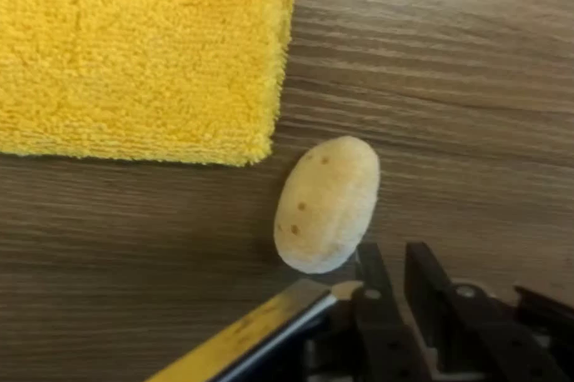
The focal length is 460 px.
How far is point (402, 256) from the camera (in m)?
0.155
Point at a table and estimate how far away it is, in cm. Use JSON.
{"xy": [523, 100], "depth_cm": 22.0}
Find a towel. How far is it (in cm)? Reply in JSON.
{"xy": [98, 75], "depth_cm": 17.2}
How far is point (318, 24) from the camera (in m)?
0.192
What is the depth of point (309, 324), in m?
0.113
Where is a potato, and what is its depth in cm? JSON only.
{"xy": [325, 203], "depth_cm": 18.7}
